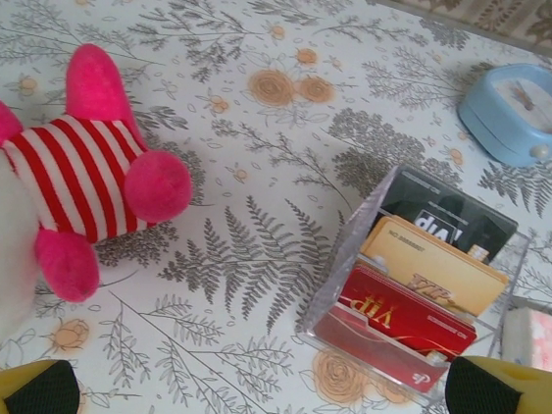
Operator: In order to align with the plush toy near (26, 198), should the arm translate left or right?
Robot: Left!
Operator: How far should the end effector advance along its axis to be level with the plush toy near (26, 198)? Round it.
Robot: 11 centimetres from the fingertips.
